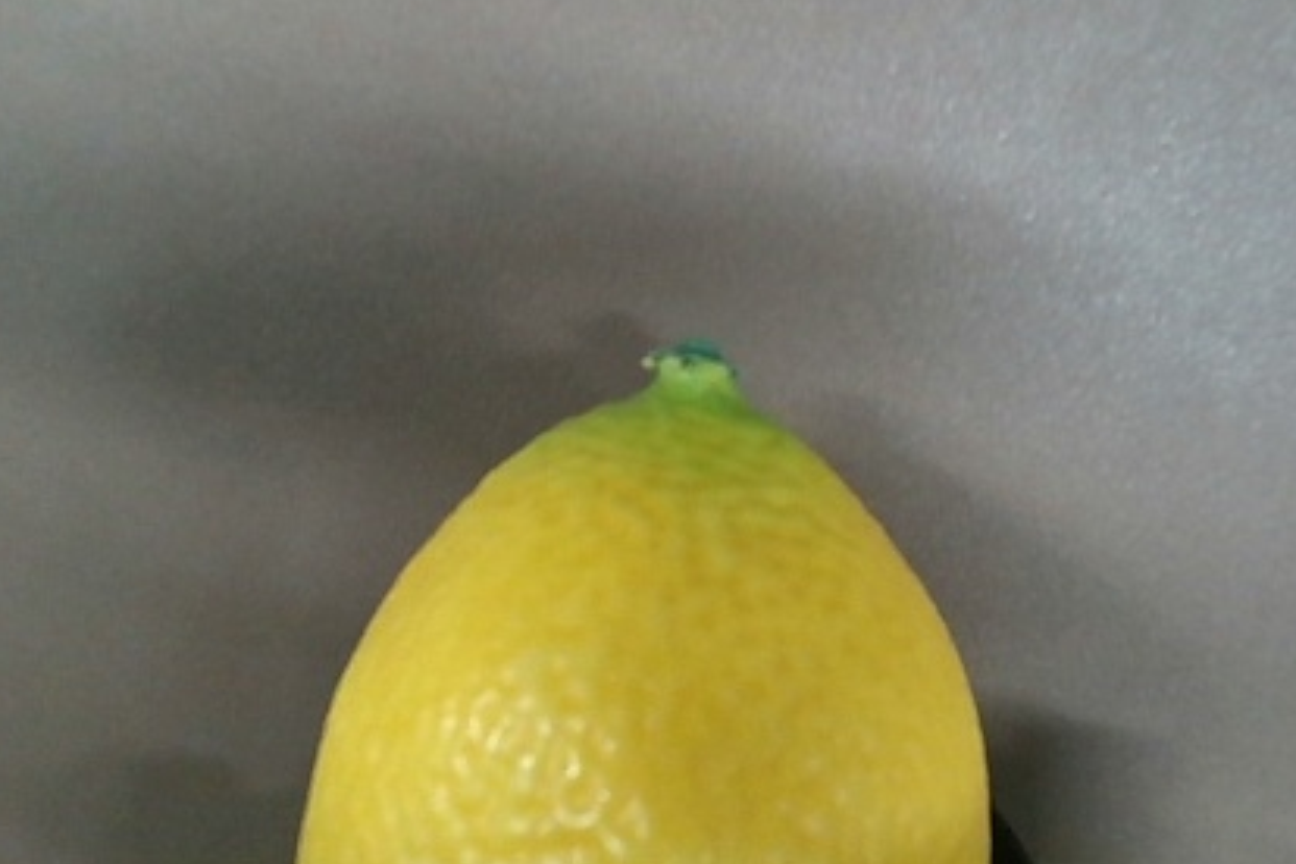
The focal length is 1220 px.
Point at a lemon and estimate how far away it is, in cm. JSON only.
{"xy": [646, 824], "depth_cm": 8.8}
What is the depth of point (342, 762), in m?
0.101
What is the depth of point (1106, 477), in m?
0.146
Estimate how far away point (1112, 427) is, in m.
0.145
